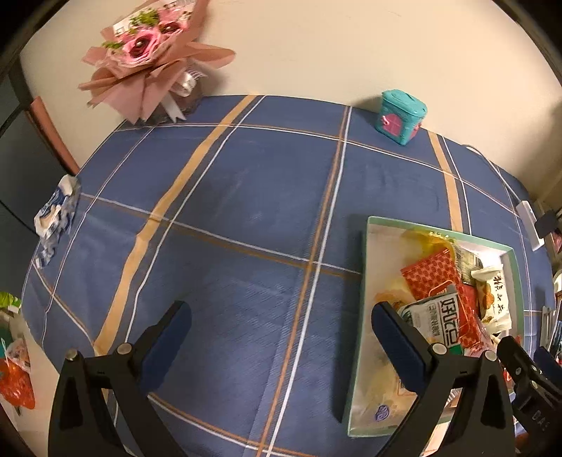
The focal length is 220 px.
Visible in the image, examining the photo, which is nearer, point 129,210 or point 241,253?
point 241,253

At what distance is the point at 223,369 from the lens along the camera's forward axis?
186 mm

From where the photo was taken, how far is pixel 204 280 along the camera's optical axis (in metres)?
0.230

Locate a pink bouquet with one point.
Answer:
[148,60]

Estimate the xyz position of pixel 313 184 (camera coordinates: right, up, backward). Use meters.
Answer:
(0.045, 0.078, -0.286)

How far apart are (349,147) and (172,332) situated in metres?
0.349

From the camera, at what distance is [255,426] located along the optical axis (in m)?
0.155

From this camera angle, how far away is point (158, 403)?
6.32 inches

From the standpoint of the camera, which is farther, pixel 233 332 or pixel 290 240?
pixel 290 240

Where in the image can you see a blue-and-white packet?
(56,211)

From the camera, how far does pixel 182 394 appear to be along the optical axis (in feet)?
0.557

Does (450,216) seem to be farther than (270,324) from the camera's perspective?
Yes

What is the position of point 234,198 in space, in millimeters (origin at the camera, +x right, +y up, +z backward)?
(-61, 58, -281)

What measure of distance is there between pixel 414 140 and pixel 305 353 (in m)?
0.425

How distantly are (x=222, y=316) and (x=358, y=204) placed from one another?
0.705 feet

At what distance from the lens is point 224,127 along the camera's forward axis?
364 mm

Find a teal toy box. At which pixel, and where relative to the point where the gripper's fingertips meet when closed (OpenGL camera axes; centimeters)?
(400, 116), offset (21.0, 25.1, -15.5)

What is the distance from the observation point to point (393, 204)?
266 millimetres

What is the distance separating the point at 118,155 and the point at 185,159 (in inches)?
8.83

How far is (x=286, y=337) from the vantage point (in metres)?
0.200
